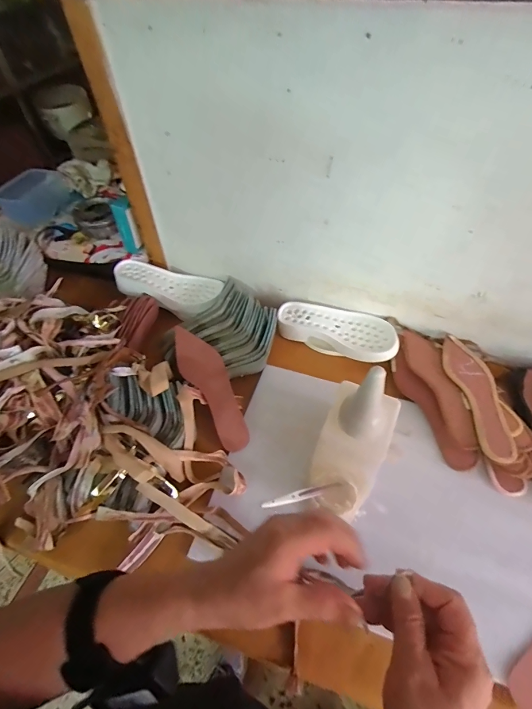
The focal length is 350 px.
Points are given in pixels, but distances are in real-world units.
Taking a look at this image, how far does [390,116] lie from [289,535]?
54.0 cm

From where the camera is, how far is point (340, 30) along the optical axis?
42.9cm

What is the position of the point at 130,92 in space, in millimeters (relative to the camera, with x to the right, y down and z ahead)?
(-213, -414, 554)

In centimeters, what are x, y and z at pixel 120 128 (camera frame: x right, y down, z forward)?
(-25.6, -39.9, 62.0)

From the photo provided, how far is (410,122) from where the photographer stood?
0.486m

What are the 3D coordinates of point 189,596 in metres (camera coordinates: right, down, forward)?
(-0.054, 0.173, 0.251)

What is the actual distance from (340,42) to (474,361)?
1.813 ft

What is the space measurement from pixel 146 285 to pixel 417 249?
22.11 inches

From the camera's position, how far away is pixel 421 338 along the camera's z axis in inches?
28.44

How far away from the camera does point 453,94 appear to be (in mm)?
447

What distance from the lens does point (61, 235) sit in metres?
0.858

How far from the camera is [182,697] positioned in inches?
13.62

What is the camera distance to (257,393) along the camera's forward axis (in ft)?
2.256

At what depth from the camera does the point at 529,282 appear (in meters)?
0.588

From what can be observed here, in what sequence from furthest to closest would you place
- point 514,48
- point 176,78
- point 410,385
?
point 410,385 > point 176,78 > point 514,48

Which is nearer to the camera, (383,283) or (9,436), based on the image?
(9,436)

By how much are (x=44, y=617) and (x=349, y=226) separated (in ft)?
2.109

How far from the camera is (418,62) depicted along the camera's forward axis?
1.426ft

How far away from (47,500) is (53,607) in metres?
0.298

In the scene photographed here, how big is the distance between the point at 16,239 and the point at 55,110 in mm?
1662

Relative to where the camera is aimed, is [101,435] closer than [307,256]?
Yes

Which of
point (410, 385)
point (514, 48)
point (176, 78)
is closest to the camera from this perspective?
point (514, 48)
